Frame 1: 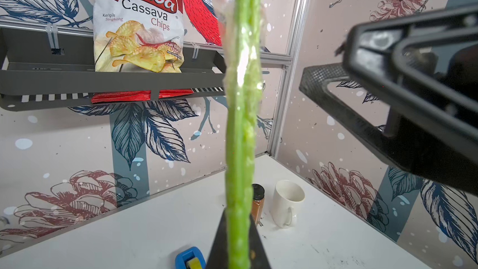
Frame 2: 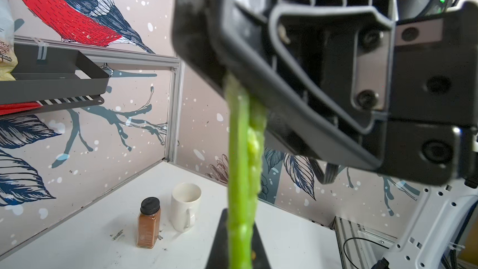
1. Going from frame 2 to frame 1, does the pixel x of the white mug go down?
No
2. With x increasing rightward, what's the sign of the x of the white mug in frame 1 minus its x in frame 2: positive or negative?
Positive
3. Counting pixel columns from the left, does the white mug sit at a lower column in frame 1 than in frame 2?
No
